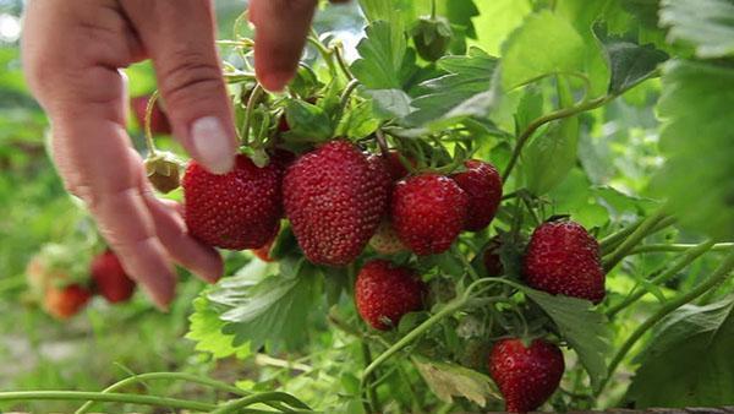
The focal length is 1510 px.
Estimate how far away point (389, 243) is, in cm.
51.3
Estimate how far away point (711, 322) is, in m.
0.533
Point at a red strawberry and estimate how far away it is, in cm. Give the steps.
Location: (334, 202)
Edge pixels: (330, 265), (338, 141)
Size in pixels = sqrt((338 - 330)**2 + (265 - 141)**2) = 124 px
Actual size ~ 4.0 cm
Distance from the camera = focal length * actual size / size in pixels = 1510 * 4.0 / 124 = 48.7 cm
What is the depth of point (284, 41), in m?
0.457
